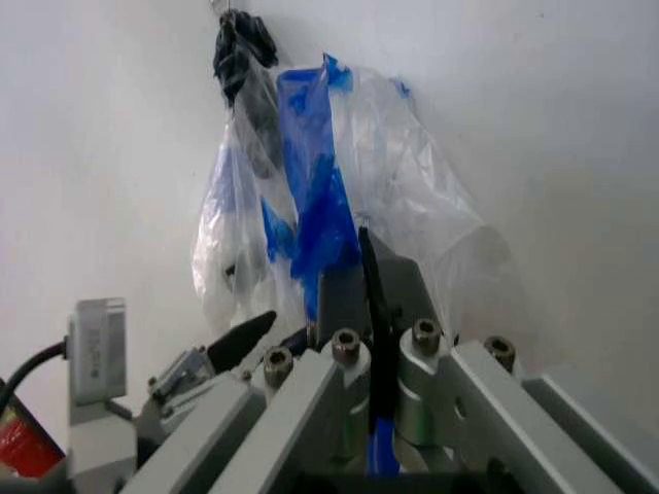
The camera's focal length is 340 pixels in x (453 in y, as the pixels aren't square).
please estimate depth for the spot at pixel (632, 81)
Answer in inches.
Maybe 10.7 in.

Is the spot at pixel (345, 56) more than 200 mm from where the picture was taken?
yes

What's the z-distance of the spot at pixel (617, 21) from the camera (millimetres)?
About 260 mm.

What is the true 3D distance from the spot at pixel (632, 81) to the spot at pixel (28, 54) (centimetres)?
The distance is about 63.0 cm.

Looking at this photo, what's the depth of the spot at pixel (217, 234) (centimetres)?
37.9 cm, roughly.

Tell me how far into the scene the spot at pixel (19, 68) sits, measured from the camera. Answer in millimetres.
413 mm from the camera.

